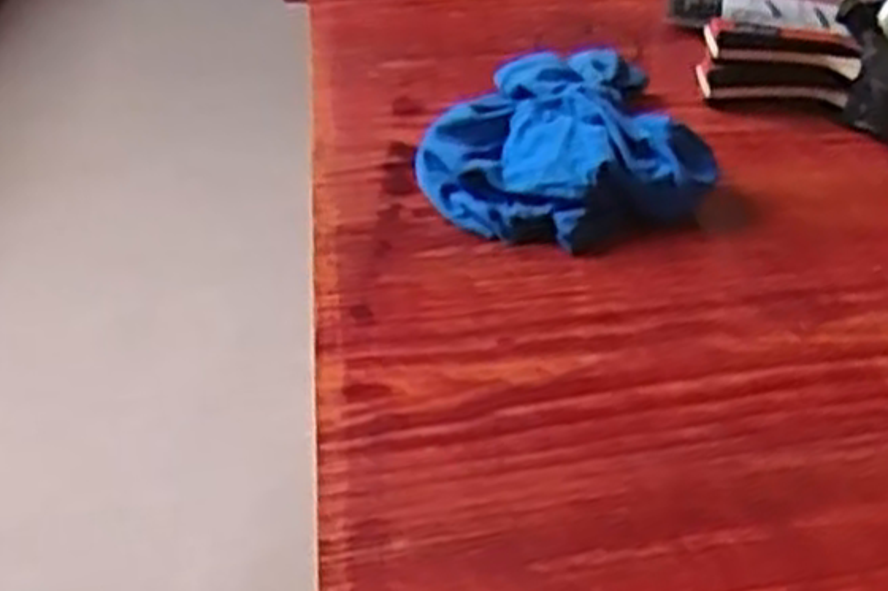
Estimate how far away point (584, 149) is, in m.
0.682
